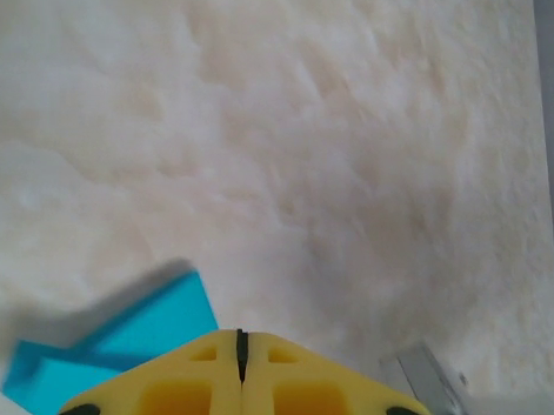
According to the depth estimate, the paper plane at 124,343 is 0.165 m from the camera.
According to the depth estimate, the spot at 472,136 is 0.452 m from the camera.
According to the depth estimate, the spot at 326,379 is 0.074 m from the camera.
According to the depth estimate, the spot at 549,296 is 0.613 m from the camera.
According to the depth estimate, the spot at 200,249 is 0.203 m from the camera.
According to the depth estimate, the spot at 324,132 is 0.276 m from the camera.
